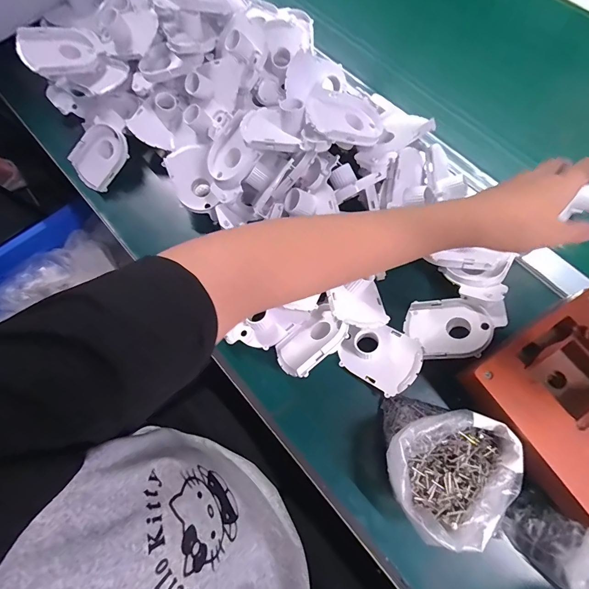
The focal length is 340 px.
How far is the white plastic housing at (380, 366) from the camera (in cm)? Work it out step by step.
Endpoints: (343, 340), (415, 380)
Real size ~ 8.7 cm
Size in pixels = sqrt((415 - 343)**2 + (380 - 340)**2) = 82 px
Distance = focal length * real size / size in pixels = 340 * 8.7 / 82 = 36.1 cm
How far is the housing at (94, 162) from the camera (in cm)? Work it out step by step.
Endpoints: (118, 130), (83, 183)
Real size ~ 8.6 cm
Size in pixels = sqrt((118 - 83)**2 + (183 - 130)**2) = 64 px
Distance = focal length * real size / size in pixels = 340 * 8.6 / 64 = 45.7 cm
